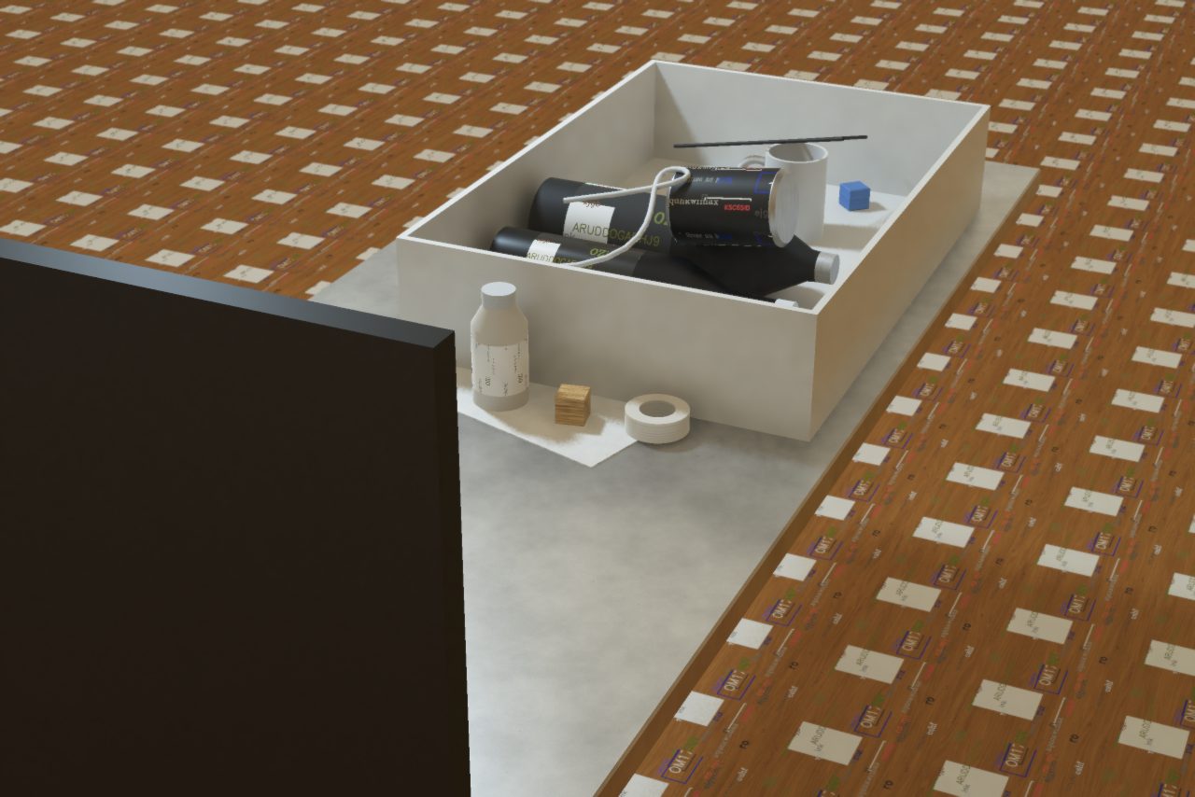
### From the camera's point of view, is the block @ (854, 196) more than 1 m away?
Yes.

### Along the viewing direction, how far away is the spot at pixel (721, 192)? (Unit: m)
I'd say 1.73 m.

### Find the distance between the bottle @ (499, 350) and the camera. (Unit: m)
The depth is 1.61 m.

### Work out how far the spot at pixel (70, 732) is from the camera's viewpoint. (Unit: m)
The spot at pixel (70, 732) sits about 1.05 m away.

